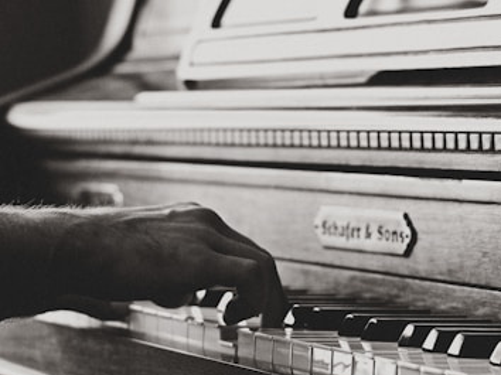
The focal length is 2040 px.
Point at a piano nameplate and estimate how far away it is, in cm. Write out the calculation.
Position in the image: (365, 229)
Opposite edges: (313, 224), (416, 237)
Apparent size = √((416 − 313)² + (237 − 224)²) = 104 px
True size ≈ 7.4 cm
Distance = focal length × true size ÷ apparent size = 2040 × 7.4 ÷ 104 = 145.2 cm
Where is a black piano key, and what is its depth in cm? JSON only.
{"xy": [494, 337], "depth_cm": 122.3}
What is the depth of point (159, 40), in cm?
190.1
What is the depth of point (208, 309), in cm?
141.3
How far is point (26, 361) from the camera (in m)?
1.586
